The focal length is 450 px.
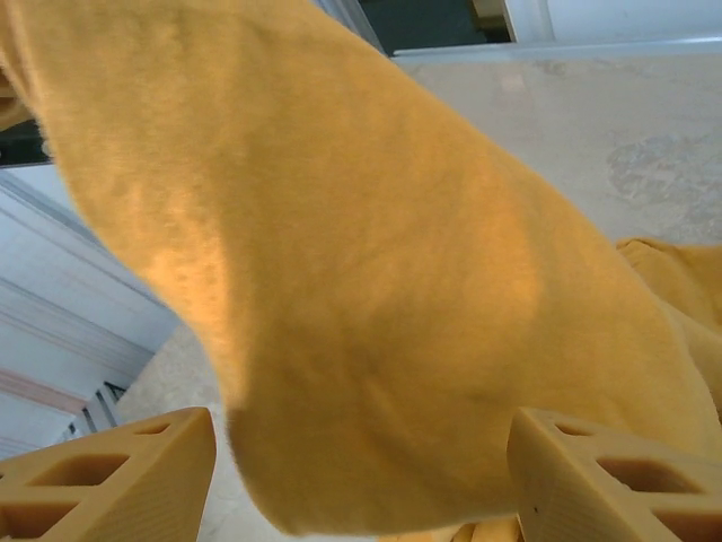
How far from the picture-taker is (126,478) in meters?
0.07

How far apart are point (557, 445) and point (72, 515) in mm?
76

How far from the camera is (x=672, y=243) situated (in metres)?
0.37

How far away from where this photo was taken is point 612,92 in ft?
1.59

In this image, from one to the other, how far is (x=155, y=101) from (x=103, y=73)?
0.01 metres

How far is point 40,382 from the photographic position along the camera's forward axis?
24.98 inches

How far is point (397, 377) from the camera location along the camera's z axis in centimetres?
10.7

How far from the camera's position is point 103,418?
2.116 feet

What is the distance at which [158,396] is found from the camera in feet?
1.99

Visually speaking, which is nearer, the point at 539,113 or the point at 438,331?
the point at 438,331

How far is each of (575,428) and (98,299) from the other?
71.0 cm

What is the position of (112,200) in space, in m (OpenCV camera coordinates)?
(-0.050, -0.014, 0.090)

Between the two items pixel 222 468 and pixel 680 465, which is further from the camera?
pixel 222 468

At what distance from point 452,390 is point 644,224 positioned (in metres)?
0.37

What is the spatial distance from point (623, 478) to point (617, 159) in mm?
442

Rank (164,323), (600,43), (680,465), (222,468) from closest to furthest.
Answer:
(680,465)
(222,468)
(600,43)
(164,323)

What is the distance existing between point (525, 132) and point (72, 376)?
0.72 metres

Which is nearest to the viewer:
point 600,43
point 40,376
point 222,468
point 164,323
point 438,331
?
point 438,331

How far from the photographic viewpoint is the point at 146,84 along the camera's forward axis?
91mm

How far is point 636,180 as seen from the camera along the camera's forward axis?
1.356 ft

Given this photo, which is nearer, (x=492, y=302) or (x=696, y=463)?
(x=696, y=463)

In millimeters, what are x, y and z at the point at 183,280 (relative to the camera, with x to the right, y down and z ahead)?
(-37, 3, 95)

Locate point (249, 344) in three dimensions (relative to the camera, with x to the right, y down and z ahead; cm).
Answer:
(-2.4, 1.7, 9.7)
